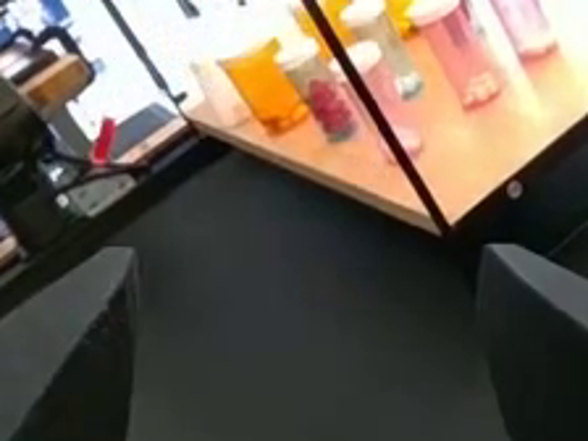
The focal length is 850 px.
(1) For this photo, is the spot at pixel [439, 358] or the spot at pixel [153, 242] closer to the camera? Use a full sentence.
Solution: Between the spot at pixel [153, 242] and the spot at pixel [439, 358], the nearer to the camera turns out to be the spot at pixel [439, 358].
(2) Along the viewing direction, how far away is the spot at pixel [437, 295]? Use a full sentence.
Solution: The distance from the camera to the spot at pixel [437, 295] comes out to 42.1 cm.
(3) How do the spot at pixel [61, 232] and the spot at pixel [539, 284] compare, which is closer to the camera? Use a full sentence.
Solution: In the depth comparison of the spot at pixel [61, 232] and the spot at pixel [539, 284], the closer one is the spot at pixel [539, 284].
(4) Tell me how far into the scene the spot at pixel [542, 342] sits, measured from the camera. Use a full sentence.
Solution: The distance between the lens and the spot at pixel [542, 342] is 9.1 cm.
